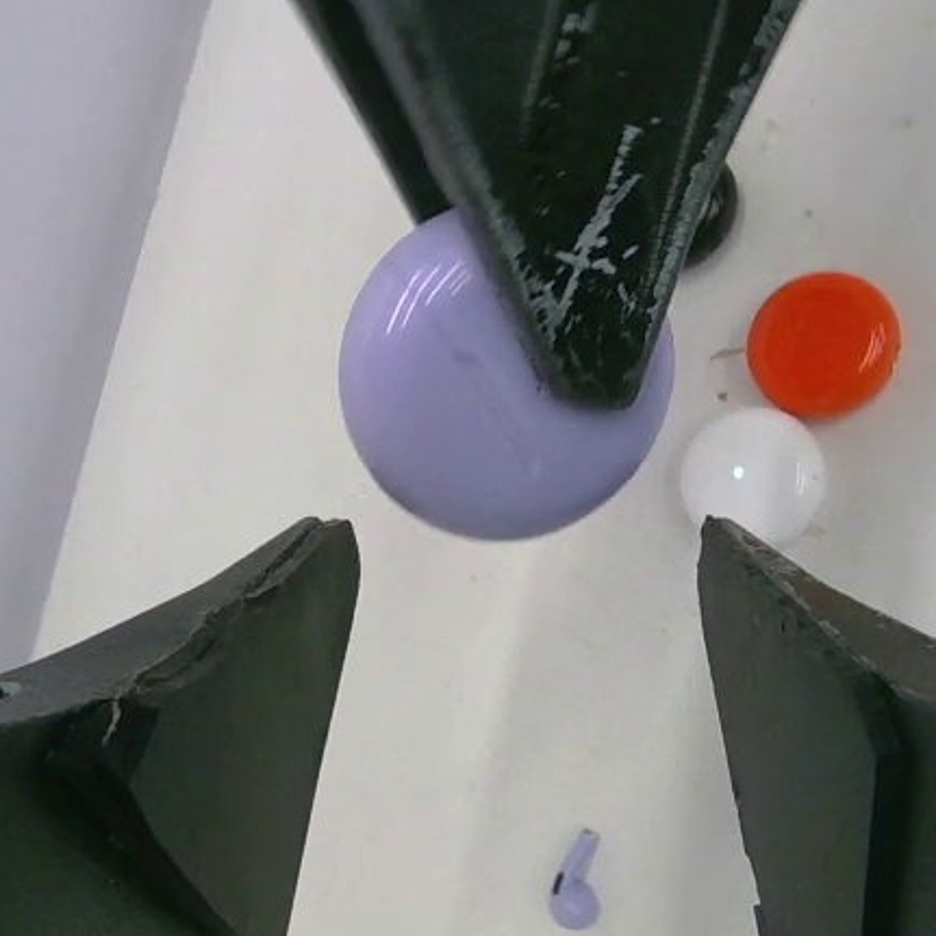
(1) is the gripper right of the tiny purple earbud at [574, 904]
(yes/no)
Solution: No.
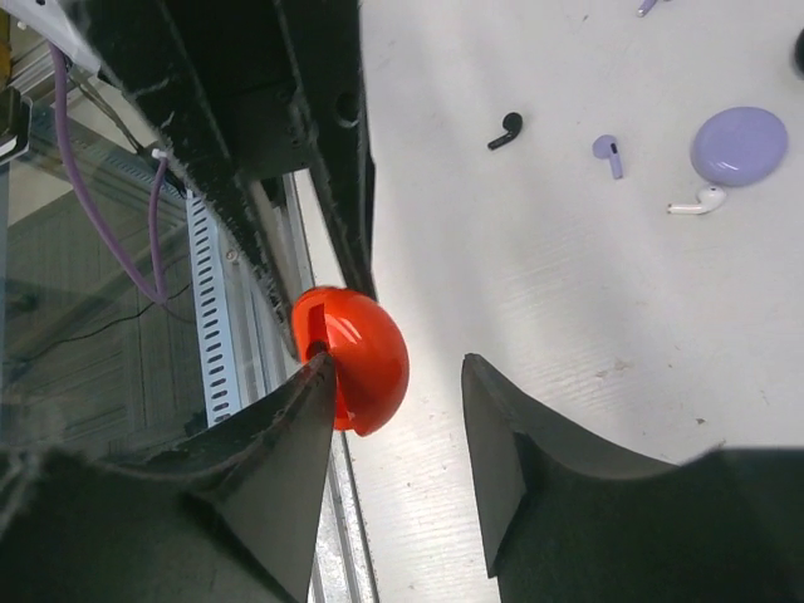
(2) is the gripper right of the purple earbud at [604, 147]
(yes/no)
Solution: No.
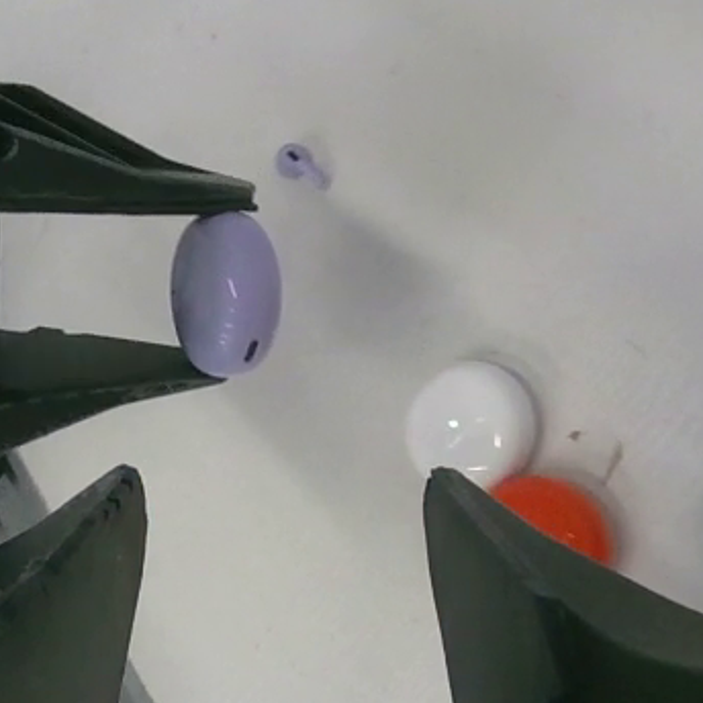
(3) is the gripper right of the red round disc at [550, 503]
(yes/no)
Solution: No.
